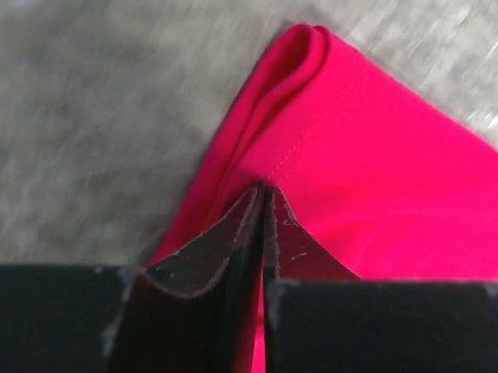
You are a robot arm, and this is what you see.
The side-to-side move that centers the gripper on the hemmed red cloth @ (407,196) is 61 millimeters to the right.
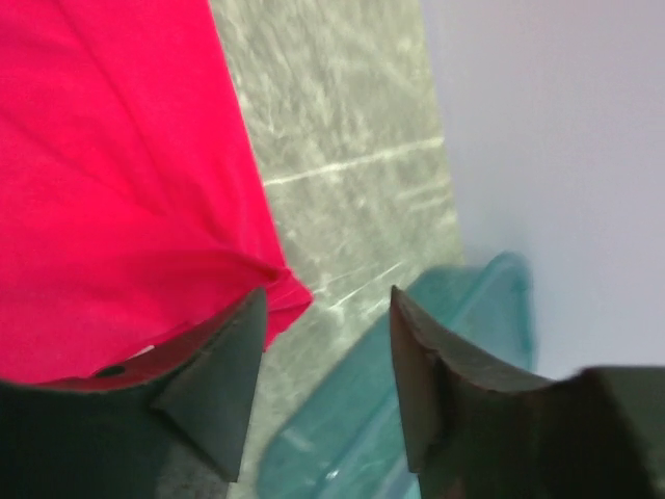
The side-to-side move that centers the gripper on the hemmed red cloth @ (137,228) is 104 millimeters to the left.
